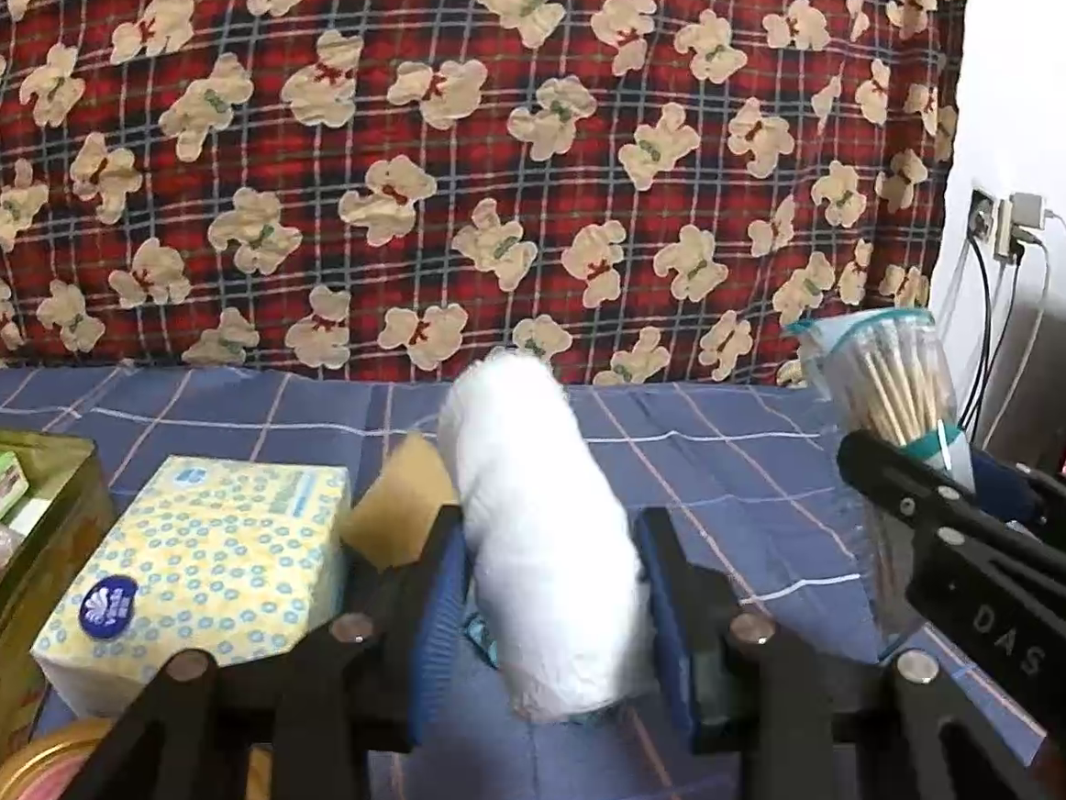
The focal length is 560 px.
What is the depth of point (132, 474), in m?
0.267
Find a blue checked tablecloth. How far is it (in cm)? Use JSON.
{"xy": [753, 479], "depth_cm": 38.1}
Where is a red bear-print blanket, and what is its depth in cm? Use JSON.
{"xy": [405, 75], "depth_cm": 36.8}
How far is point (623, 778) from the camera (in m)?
0.156
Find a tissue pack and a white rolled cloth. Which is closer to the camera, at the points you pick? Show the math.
Tissue pack: pixel (203, 561), depth ≈ 15.3 cm
White rolled cloth: pixel (542, 534), depth ≈ 9.8 cm
Depths: 9.8 < 15.3
Answer: white rolled cloth
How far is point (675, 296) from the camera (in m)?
0.514
